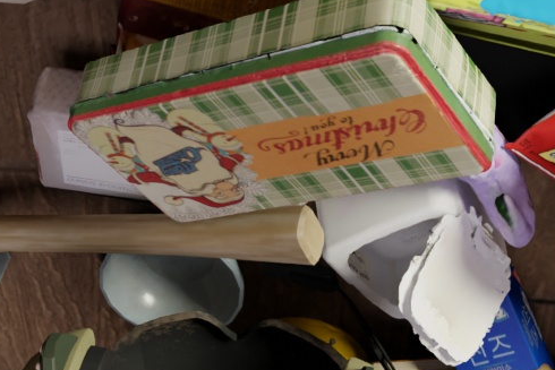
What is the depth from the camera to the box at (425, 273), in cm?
66.1
